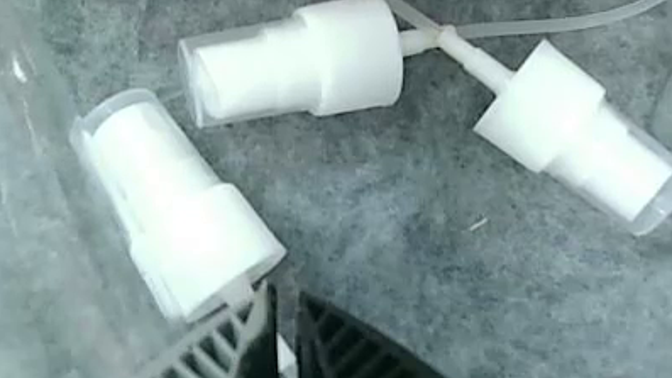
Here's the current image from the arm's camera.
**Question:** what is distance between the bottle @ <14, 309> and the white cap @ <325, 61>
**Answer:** 7.2 cm

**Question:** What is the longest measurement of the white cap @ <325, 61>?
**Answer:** 4.2 cm

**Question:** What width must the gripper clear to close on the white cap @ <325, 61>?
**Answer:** 1.6 cm

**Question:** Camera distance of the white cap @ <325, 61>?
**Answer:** 14.0 cm

